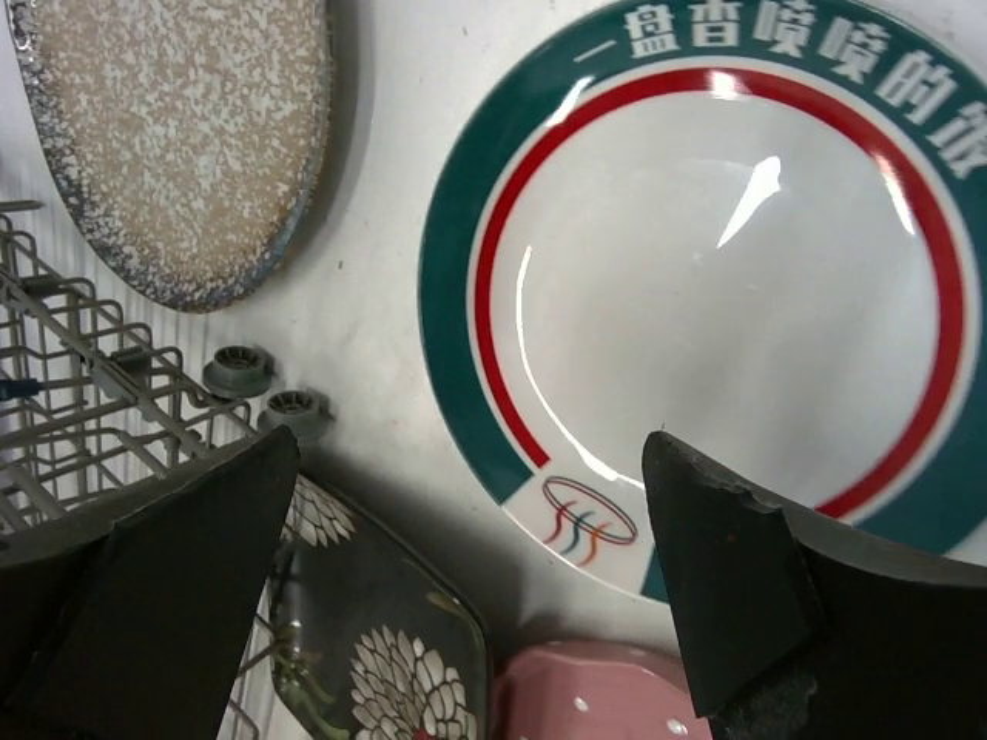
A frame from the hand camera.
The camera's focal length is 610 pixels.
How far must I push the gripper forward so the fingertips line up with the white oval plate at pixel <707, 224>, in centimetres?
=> 8.2 cm more.
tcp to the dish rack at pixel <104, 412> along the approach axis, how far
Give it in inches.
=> I'd say 3.1 in.
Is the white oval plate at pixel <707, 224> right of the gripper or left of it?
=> I'd say right.
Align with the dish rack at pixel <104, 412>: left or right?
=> I'm going with left.
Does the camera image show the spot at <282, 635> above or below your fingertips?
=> The spot at <282, 635> appears below the fingertips in the camera image.
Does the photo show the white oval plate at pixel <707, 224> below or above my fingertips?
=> The white oval plate at pixel <707, 224> appears above the fingertips in the photo.
